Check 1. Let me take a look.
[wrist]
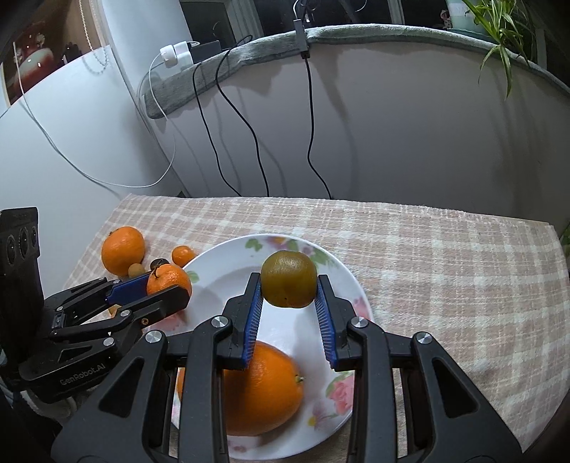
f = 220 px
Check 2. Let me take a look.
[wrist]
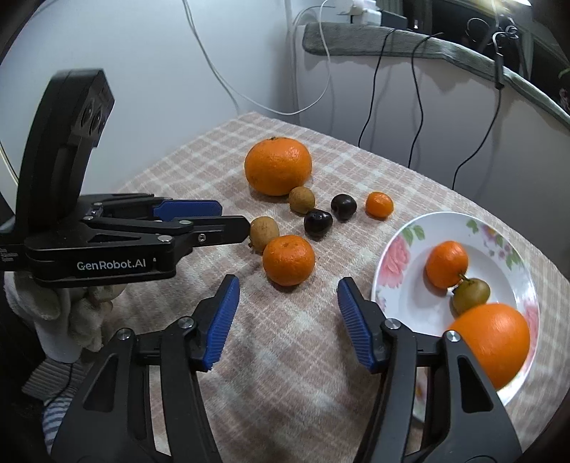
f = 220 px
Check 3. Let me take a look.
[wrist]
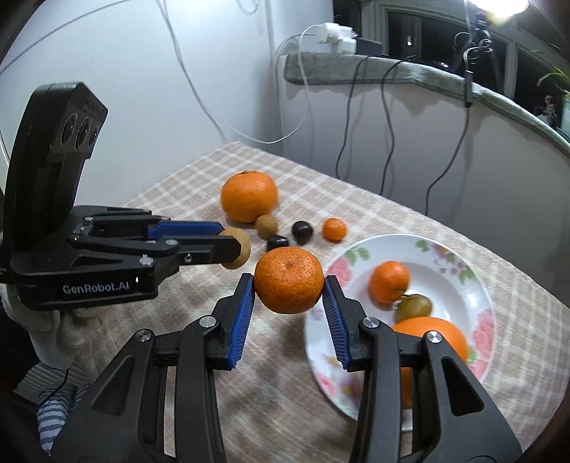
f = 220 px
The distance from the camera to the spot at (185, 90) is 34.2 centimeters.
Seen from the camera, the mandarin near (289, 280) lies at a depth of 10.5 centimeters.
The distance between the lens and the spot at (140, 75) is 25.5 centimeters.
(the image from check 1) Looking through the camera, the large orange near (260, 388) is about 8.3 centimeters away.
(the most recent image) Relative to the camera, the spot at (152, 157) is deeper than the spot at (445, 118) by 6.9 centimeters.
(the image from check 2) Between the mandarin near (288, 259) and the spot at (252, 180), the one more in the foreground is the mandarin near (288, 259).
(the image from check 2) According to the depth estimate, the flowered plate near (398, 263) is 14.4 centimeters from the camera.
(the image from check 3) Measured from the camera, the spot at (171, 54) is 27.3 centimeters away.
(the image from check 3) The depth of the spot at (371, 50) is 32.9 centimeters.
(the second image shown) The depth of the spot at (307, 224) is 19.3 centimeters.
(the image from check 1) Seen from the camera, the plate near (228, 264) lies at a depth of 19.0 centimeters.
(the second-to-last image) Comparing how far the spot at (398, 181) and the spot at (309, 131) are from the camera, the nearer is the spot at (398, 181).
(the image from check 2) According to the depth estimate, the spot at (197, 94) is 32.9 centimeters from the camera.
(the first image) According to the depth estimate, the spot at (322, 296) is 10.0 centimeters from the camera.
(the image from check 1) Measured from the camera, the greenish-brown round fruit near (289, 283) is 10.6 centimeters away.
